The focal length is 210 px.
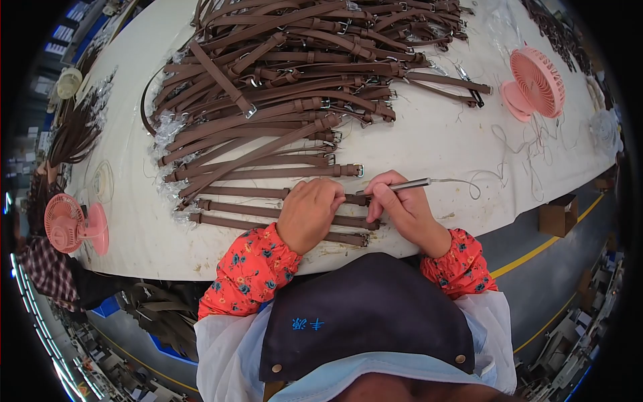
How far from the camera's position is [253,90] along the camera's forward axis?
29.5 cm

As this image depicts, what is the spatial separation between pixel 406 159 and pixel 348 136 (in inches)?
4.13

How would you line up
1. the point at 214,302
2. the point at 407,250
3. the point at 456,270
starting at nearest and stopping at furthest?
the point at 456,270 → the point at 214,302 → the point at 407,250

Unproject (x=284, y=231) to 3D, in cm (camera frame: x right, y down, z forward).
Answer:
(-4.7, 3.9, 29.0)

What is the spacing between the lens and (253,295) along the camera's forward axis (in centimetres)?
27.5

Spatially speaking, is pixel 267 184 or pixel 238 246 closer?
pixel 238 246

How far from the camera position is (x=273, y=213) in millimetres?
346

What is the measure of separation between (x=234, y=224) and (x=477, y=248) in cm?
42.4

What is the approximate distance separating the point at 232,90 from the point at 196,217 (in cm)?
24.1

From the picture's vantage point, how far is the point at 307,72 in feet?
0.932

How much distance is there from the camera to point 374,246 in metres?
0.331

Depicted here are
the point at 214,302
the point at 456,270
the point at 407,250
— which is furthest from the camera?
the point at 407,250

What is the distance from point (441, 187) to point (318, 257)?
247 millimetres

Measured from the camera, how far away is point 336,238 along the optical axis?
1.071ft

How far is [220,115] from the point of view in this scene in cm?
31.0

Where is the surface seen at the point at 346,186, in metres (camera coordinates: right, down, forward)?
(0.047, -0.028, 0.327)

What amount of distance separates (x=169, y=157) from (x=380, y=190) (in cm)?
38.8

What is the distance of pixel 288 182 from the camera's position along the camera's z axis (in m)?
0.337

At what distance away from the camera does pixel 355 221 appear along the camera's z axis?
12.74 inches

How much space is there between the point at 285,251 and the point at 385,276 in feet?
0.462

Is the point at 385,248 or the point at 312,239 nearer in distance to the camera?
the point at 312,239

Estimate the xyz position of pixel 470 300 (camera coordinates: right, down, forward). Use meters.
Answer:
(0.243, 0.154, 0.229)

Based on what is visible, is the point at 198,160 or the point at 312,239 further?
the point at 198,160
